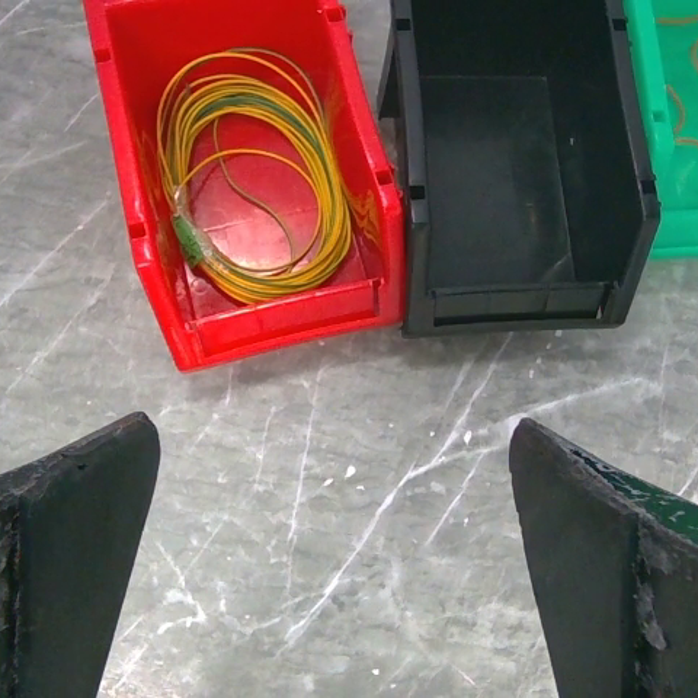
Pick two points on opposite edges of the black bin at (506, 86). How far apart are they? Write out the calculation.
Real size ~ 12.0 cm
Edge pixels: (400, 168), (647, 156)
Size in pixels = sqrt((647 - 400)**2 + (168 - 156)**2) = 247 px
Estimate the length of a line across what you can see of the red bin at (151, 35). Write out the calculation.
Real size ~ 11.9 cm
Edge pixels: (121, 188), (379, 137)
Size in pixels = sqrt((379 - 121)**2 + (188 - 137)**2) = 263 px
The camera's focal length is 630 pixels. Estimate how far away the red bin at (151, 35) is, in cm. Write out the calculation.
Depth = focal length * real size / size in pixels = 630 * 11.9 / 263 = 28.5 cm
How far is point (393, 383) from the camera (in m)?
0.350
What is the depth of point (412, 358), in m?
0.354
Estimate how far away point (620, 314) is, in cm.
33.0
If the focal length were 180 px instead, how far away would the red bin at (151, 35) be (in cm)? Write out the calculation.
Depth = focal length * real size / size in pixels = 180 * 11.9 / 263 = 8.1 cm
